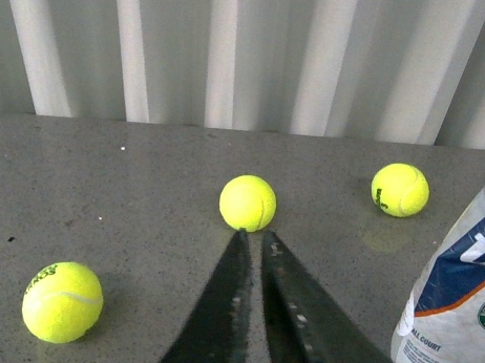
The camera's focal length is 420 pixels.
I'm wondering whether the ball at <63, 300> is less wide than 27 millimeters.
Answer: No
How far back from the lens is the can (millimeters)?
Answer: Roughly 281 millimeters
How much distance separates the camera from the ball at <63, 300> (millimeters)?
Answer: Roughly 349 millimeters
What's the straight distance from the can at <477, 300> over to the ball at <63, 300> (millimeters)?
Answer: Roughly 312 millimeters
